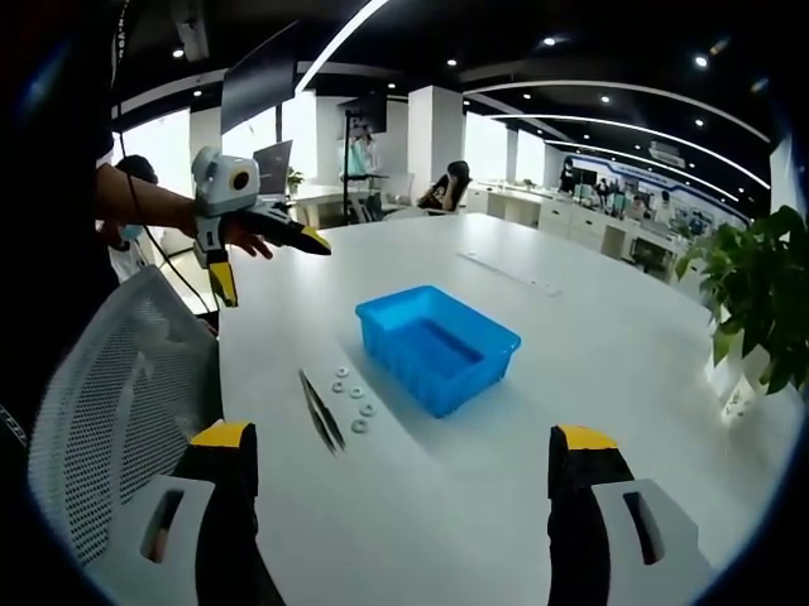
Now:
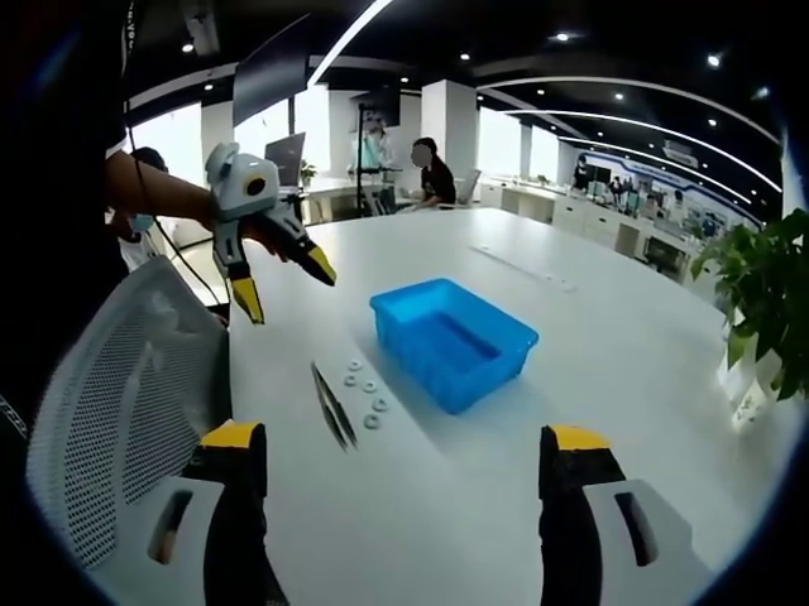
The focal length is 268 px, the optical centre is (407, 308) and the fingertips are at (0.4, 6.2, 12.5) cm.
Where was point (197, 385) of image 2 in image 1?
[188, 395]
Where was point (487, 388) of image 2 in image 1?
[472, 391]
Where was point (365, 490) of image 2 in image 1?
[355, 492]
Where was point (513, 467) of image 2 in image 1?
[500, 468]
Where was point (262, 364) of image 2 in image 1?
[251, 368]
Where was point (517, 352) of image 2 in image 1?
[500, 356]
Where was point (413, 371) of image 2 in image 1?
[400, 377]
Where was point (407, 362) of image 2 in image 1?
[393, 368]
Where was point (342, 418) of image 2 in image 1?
[330, 423]
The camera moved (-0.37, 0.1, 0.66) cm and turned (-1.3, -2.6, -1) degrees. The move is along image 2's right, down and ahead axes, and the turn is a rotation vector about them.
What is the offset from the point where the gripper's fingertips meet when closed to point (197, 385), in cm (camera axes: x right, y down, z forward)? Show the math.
Match in image 1: (188, 395)
Lens distortion: too large to triangulate
Estimated depth ~ 22.8 cm
Right of the camera ~ -23.9 cm
Down from the camera ~ 8.8 cm
Offset = (right, down, depth) - fingertips = (-23.9, 8.8, 22.8) - (0.4, 6.2, 12.5) = (-24.3, 2.6, 10.3) cm
Would the fingertips close on that exact spot? no
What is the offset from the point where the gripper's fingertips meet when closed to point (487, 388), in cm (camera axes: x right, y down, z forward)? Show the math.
Match in image 1: (472, 391)
Lens distortion: small
Corrected for the turn = (472, 391) rotated by (1.3, 2.6, 1) degrees = (483, 387)
Disparity in x = 483 - 487 = -4 px, too small to triangulate
Estimated depth ~ 24.6 cm
Right of the camera ~ 7.8 cm
Down from the camera ~ 7.8 cm
Offset = (right, down, depth) - fingertips = (7.8, 7.8, 24.6) - (0.4, 6.2, 12.5) = (7.4, 1.6, 12.1) cm
Would the fingertips close on that exact spot? no
